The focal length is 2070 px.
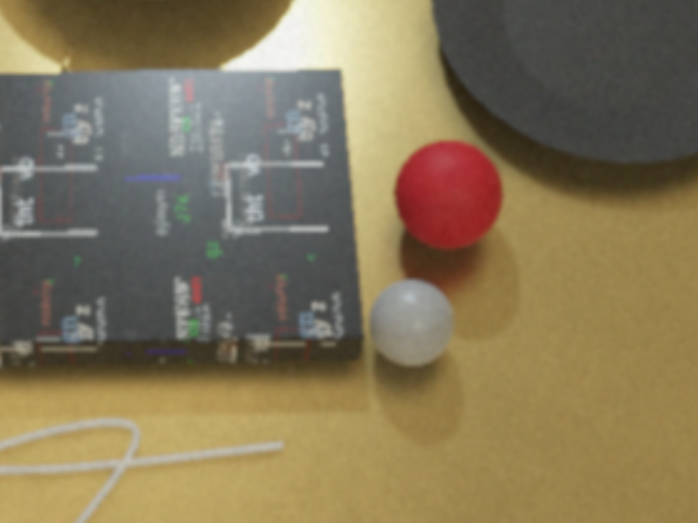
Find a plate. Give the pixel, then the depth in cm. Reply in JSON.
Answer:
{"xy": [614, 11], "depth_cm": 117.9}

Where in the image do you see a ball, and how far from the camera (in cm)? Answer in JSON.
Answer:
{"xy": [449, 193], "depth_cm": 105.8}

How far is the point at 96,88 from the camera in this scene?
110.0cm

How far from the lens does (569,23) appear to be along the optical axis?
117.2cm

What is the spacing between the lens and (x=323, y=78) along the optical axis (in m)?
1.115

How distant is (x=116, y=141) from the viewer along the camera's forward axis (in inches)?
42.76

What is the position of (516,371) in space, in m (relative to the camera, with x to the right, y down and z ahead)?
(0.085, 0.056, 1.076)

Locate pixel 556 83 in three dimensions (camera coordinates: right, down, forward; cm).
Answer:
(11.4, -9.8, 115.3)

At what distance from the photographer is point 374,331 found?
105.0 centimetres

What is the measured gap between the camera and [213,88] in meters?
1.106

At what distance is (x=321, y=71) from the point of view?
43.98 inches

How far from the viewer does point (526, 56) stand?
3.805 feet
